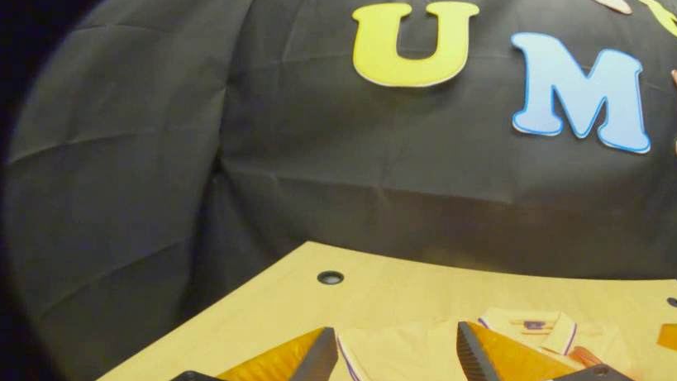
In camera coordinates, pixel column 213, row 54 has a depth of 746 mm.
Checking pixel column 511, row 29 against pixel column 269, row 51, the one with less depth is pixel column 511, row 29.
The camera's distance to pixel column 247, row 183 comes out to 832 mm.
The camera sees pixel column 529, row 146 at a depth of 454 mm.
When pixel column 579, row 364 and pixel column 349, row 183 are compared by camera distance, the farther is pixel column 349, row 183.
The straight-line distance between pixel column 213, row 54 and pixel column 247, row 183 is 549 mm.
